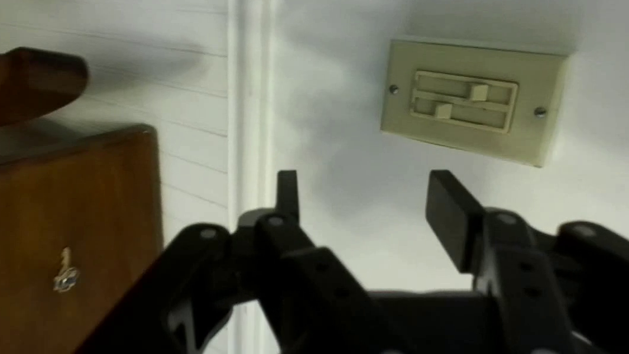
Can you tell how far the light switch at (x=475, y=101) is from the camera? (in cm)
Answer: 28.7 centimeters.
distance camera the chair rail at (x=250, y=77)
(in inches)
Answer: 17.1 inches.
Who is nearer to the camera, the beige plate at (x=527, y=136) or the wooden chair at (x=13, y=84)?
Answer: The wooden chair.
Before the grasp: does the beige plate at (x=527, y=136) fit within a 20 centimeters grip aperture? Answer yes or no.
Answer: Yes.
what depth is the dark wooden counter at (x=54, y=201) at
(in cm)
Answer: 46.9 centimeters.
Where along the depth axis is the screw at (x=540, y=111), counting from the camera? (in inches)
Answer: 10.6 inches.
